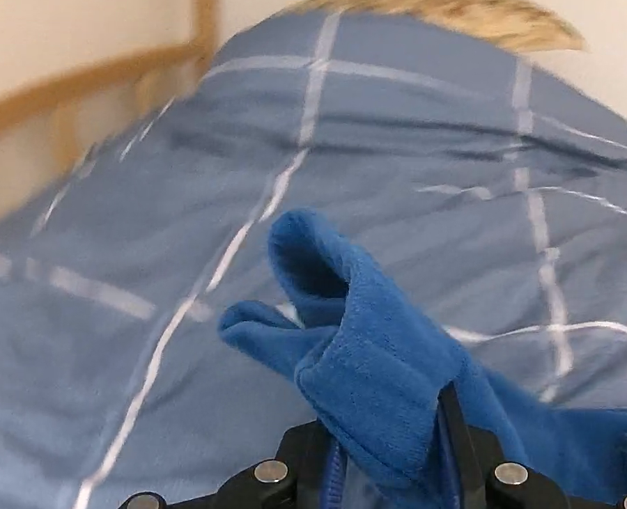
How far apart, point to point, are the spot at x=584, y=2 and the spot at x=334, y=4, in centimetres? ~64cm.
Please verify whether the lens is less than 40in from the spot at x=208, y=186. Yes.
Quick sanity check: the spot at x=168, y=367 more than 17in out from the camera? No.
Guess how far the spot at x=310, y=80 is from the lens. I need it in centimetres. ~63cm.
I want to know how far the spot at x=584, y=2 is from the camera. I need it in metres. ~0.77m.
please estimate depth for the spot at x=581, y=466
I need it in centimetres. ~22cm.
